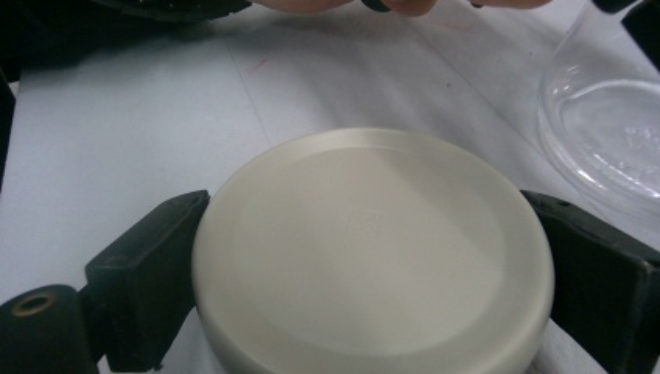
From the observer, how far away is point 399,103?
0.147m

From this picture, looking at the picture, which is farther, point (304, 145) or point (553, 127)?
point (553, 127)

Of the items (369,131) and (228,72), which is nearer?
(369,131)

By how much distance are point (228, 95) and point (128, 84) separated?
0.175 ft

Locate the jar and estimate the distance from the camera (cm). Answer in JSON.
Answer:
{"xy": [607, 133], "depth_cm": 13.1}

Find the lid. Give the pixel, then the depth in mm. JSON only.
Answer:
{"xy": [374, 250], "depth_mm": 70}

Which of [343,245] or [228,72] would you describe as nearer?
[343,245]

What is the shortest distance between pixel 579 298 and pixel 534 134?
0.083 m

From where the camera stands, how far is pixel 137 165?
139 mm

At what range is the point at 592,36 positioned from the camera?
0.535 feet

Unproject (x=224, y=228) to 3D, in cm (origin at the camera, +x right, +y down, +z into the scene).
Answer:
(-2.3, 0.9, 7.4)

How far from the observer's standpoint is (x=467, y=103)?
5.71 inches

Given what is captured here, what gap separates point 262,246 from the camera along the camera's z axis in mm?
71

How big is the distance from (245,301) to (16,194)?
133mm

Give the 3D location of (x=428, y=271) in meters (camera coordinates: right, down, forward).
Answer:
(0.020, 0.017, 0.067)

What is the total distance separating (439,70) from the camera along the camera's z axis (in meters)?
0.157

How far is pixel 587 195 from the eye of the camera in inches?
4.63

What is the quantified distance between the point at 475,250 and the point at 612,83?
0.133 metres

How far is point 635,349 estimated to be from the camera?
0.060 metres
